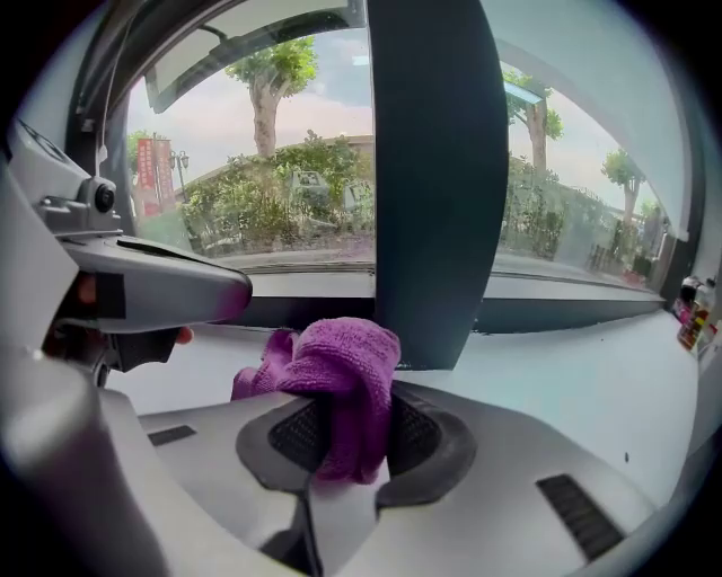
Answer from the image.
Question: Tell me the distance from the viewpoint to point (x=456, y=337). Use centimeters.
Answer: around 12.1 centimeters

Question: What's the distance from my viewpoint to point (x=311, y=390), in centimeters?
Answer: around 7.4 centimeters

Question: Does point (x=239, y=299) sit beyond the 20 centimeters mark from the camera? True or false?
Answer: false

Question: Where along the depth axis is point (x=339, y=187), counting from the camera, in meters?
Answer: around 0.198 meters

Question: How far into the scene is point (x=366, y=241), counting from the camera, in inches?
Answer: around 8.9 inches

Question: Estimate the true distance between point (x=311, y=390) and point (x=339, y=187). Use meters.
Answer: around 0.221 meters

